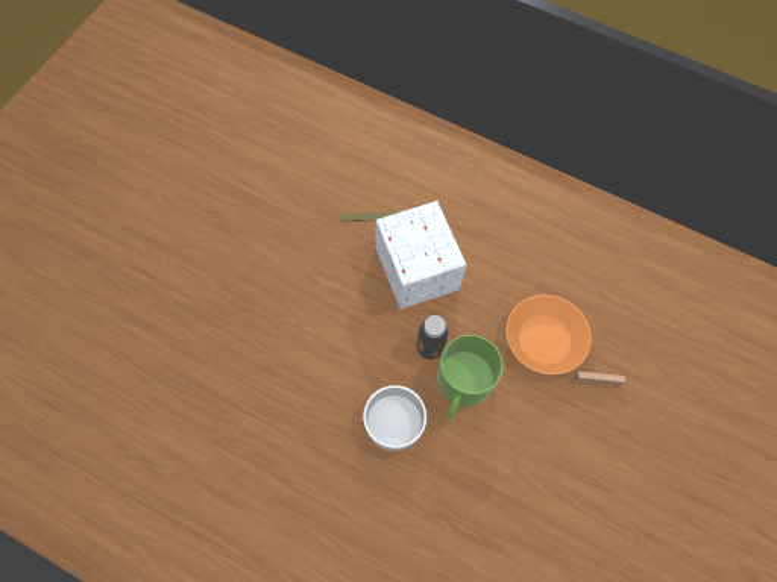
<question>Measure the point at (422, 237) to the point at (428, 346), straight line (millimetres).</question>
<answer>Approx. 163 millimeters</answer>
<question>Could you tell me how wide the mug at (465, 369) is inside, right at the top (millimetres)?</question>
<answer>Approx. 83 millimeters</answer>
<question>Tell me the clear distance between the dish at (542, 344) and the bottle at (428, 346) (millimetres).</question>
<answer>Approx. 91 millimeters</answer>
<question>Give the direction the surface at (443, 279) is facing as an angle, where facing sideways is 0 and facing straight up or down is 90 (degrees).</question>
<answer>Approx. 1°</answer>
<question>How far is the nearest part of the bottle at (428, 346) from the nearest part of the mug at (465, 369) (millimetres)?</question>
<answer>Approx. 8 millimeters</answer>
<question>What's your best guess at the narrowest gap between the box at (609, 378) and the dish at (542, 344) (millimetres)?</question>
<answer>Approx. 9 millimeters</answer>
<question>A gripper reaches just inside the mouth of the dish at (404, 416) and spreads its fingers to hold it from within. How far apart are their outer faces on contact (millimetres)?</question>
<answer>Approx. 82 millimeters</answer>
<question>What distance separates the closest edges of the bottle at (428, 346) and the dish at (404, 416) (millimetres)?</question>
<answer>Approx. 64 millimeters</answer>
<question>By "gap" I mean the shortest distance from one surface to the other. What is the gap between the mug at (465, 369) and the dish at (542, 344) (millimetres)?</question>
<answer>Approx. 32 millimeters</answer>
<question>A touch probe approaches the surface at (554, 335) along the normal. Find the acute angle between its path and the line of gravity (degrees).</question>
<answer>Approx. 0°</answer>
